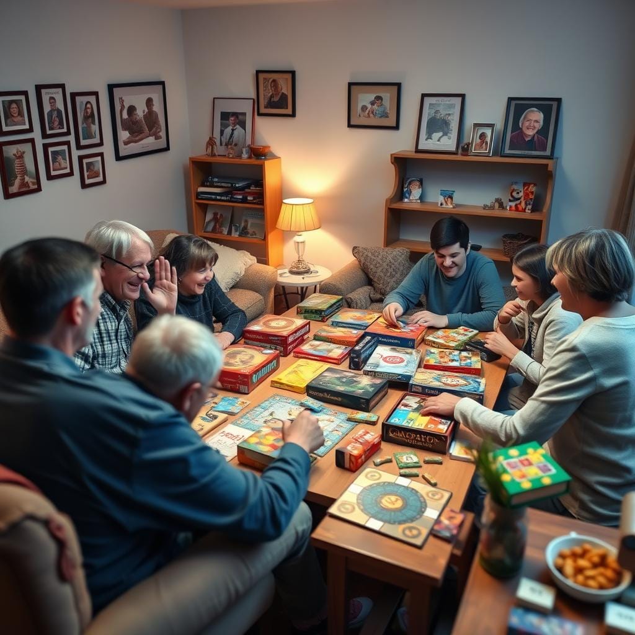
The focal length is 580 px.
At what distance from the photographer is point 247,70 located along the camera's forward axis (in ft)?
15.6

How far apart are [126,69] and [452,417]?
3.75m

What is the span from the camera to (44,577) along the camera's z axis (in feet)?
3.49

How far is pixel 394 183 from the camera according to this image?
4.36 metres

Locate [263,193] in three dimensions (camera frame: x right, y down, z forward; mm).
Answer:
(-435, -1003, 4703)

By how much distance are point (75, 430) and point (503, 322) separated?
6.39 ft

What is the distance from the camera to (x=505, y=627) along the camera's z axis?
1.15 meters

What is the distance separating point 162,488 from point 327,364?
1180 millimetres

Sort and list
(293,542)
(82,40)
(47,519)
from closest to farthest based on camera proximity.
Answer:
1. (47,519)
2. (293,542)
3. (82,40)

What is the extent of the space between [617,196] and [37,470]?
3.94 meters

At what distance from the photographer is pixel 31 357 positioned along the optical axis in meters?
1.20

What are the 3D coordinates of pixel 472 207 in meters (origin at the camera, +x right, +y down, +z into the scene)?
(1.14, -0.81, 4.27)

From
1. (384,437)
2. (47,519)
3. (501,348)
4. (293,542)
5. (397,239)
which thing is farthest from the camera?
(397,239)

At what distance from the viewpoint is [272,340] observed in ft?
8.04

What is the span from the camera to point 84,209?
4.07 metres

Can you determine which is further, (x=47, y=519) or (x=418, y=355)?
(x=418, y=355)

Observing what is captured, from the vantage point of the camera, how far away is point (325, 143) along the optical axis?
468cm

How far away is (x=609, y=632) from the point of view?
43.4 inches

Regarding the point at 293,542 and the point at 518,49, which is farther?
the point at 518,49

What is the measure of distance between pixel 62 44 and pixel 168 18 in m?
1.20

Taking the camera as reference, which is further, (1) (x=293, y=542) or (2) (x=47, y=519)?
(1) (x=293, y=542)

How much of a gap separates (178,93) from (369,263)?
226 centimetres

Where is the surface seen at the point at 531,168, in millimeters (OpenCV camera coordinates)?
(1501, -1045, 4062)
